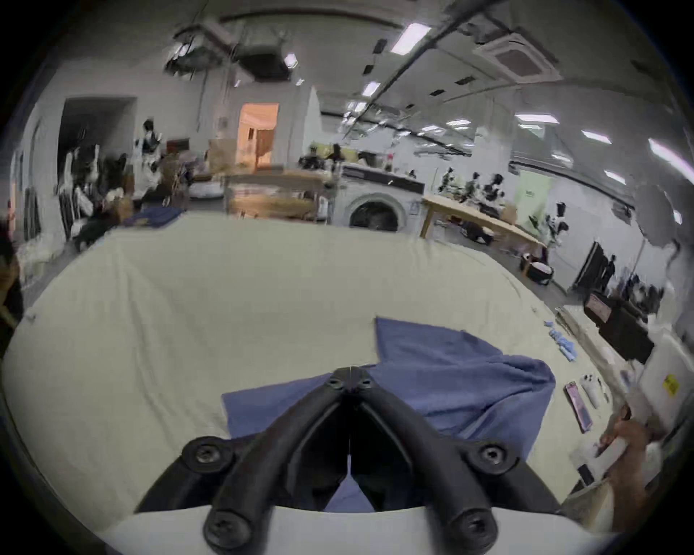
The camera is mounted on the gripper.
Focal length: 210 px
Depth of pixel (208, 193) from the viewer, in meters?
2.821 meters
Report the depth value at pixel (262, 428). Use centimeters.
19.7 centimeters
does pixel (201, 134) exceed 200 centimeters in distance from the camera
yes
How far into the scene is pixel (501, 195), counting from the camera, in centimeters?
314.5 centimeters
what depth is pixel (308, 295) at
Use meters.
0.446 meters
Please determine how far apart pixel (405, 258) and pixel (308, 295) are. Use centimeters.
42.0 centimeters
